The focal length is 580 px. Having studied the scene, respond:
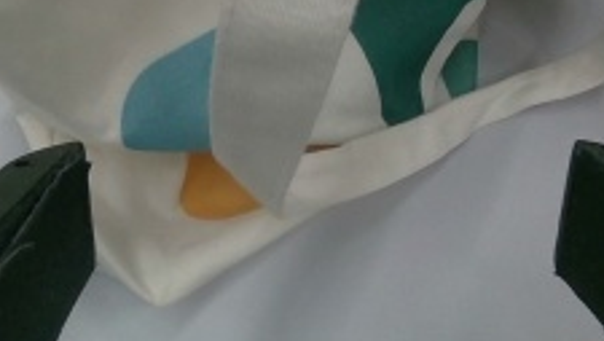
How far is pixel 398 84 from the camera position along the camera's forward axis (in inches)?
10.11

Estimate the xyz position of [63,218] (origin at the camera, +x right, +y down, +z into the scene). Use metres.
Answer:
(-0.035, 0.007, 0.083)

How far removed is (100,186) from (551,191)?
22.3 cm

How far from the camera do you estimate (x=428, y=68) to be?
11.11 inches

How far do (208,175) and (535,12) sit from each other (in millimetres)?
238

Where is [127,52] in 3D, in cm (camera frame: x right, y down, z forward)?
(-5.6, -3.8, 18.3)

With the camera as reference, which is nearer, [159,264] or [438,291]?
[159,264]

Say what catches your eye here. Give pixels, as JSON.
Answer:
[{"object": "hanging strap", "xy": [302, 14]}]

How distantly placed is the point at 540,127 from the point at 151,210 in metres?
0.214

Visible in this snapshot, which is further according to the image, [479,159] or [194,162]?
[479,159]

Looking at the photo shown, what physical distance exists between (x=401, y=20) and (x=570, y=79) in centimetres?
14.8

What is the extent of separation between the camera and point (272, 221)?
253 millimetres

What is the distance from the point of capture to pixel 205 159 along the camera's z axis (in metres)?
0.264

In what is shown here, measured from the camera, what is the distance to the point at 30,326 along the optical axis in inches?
2.97

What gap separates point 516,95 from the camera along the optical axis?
33.0cm

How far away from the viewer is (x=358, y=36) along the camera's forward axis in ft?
0.763

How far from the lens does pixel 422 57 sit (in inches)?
10.61

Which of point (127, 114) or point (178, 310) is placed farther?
point (178, 310)
